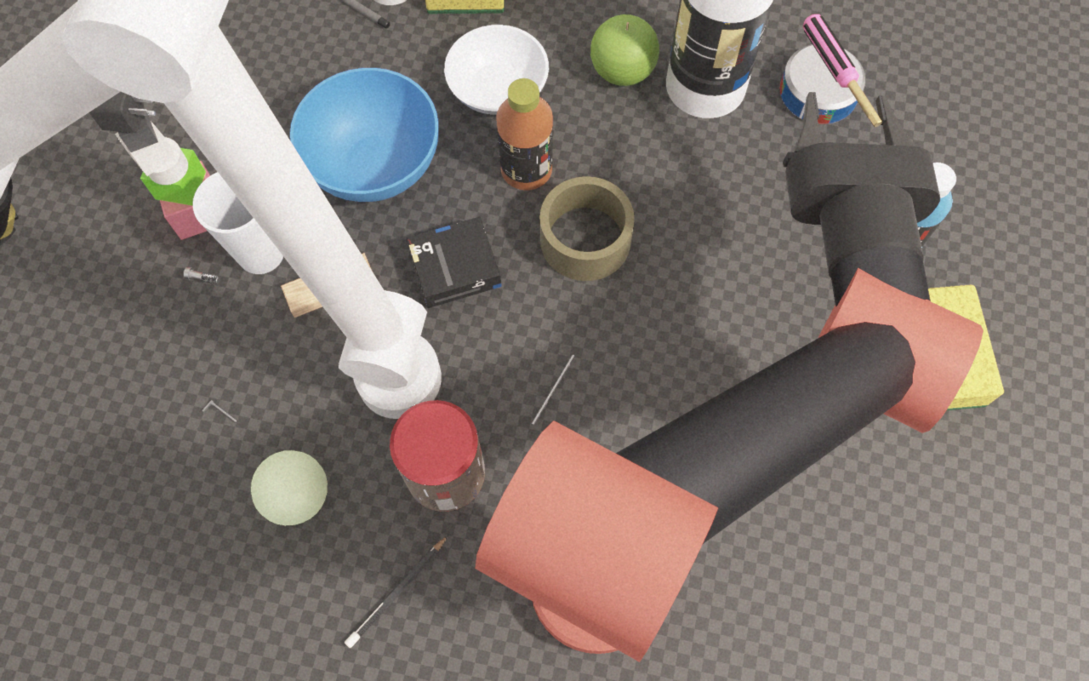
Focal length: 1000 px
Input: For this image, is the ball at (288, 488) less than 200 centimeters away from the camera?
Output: yes
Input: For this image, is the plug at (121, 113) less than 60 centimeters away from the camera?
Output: no
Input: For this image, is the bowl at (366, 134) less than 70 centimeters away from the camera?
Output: no
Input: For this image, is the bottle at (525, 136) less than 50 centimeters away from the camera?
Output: no
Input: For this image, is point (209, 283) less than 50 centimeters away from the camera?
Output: no
